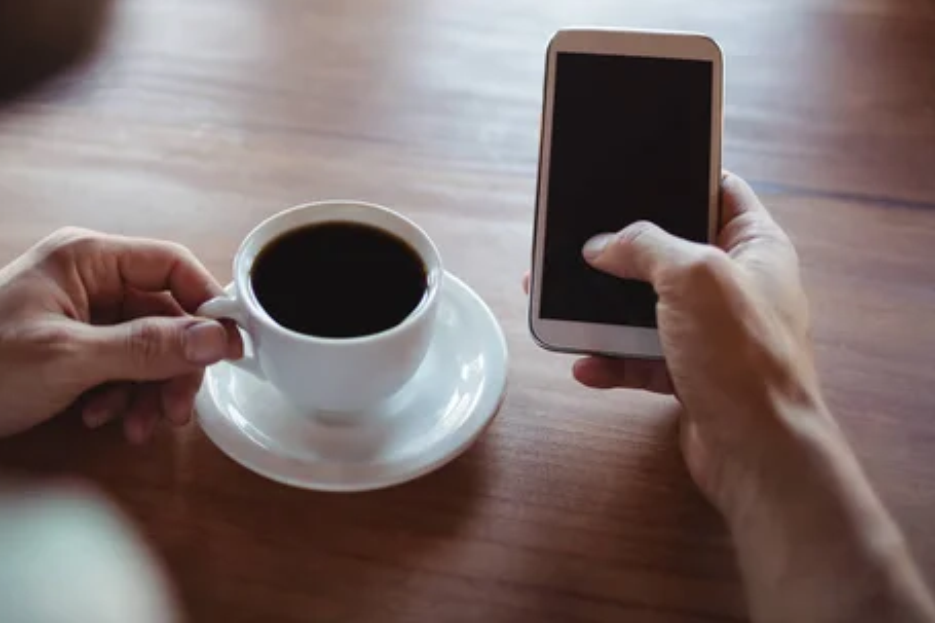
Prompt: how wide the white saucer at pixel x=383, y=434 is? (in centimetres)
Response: 14.3 cm

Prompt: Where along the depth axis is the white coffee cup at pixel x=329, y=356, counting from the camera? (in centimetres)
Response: 80.0 cm

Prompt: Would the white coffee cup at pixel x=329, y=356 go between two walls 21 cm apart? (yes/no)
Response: Yes

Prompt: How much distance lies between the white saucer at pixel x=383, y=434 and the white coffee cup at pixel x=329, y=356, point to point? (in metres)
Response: 0.070 m

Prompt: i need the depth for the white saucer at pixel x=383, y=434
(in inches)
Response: 33.4 in

